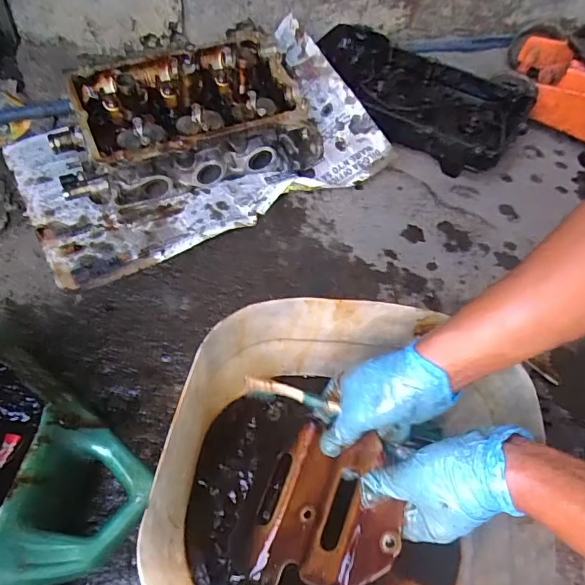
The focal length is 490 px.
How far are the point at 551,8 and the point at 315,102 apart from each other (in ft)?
1.891

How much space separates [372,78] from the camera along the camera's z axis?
34.69 inches

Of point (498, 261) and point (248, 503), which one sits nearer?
point (248, 503)

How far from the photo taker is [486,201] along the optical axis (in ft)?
2.651

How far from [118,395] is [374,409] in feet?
1.023

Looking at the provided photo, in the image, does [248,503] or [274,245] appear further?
[274,245]

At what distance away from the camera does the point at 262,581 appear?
0.417 metres

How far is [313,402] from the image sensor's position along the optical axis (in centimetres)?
46.8

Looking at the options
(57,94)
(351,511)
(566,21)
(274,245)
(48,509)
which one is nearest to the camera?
(351,511)

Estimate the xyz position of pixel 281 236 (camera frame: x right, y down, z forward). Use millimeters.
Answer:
(-17, -81, 713)

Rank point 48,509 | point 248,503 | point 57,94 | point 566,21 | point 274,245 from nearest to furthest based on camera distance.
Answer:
point 248,503, point 48,509, point 274,245, point 57,94, point 566,21

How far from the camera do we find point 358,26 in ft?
3.071

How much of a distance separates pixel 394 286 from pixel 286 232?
0.560 ft

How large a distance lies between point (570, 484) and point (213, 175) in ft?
1.979

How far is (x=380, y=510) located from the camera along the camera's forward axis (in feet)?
1.312

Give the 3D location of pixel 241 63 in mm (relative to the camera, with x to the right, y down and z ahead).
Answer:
(-71, -309, 679)

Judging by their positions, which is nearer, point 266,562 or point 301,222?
point 266,562

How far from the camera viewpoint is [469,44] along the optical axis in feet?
3.402

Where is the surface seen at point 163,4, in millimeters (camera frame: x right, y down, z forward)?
(-201, -444, 773)

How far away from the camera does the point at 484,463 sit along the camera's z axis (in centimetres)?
34.1

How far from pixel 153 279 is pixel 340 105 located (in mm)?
407

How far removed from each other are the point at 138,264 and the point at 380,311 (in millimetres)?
358

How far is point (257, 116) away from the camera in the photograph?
2.273 feet
